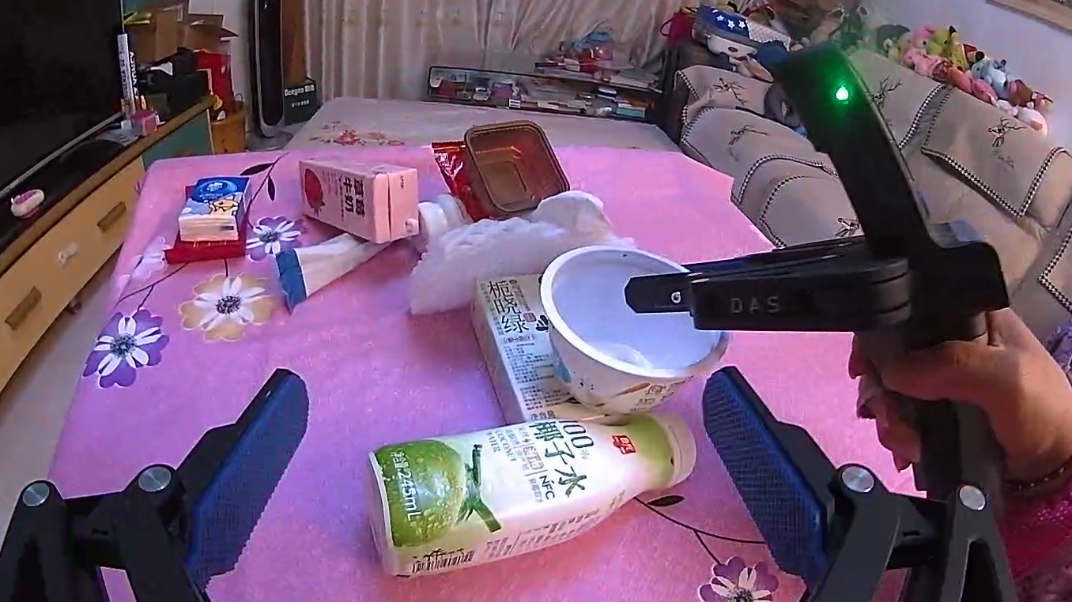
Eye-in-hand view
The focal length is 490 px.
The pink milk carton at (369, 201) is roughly 5.4 centimeters across.
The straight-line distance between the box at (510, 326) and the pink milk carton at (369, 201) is 14.2 centimeters.
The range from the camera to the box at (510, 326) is 29.1 centimeters.
